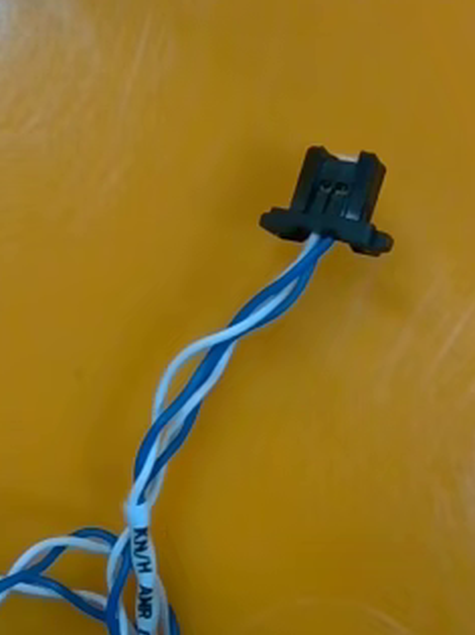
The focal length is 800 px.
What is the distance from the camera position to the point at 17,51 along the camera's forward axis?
0.098 meters

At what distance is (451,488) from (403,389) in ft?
0.047

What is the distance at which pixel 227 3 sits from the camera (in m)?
0.100

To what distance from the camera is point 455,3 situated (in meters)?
0.101

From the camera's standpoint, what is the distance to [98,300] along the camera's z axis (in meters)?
0.099

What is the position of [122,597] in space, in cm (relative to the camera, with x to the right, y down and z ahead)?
(-1.4, 3.5, 9.7)

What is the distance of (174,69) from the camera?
0.326 ft

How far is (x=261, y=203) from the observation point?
10.0 cm

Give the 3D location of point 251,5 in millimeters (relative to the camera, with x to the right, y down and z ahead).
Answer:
(2, -38, 100)

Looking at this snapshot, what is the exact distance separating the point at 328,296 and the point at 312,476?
0.075 feet

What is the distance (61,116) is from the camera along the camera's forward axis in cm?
9.9

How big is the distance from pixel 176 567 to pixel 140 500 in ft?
0.037

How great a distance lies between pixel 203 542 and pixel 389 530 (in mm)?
24

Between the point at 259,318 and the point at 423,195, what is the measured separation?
0.026 m

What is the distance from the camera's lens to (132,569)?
9.7 centimetres

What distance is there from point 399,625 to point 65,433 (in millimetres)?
49

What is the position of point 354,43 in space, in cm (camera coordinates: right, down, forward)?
(1.4, -3.3, 10.1)

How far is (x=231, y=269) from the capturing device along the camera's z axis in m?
0.100
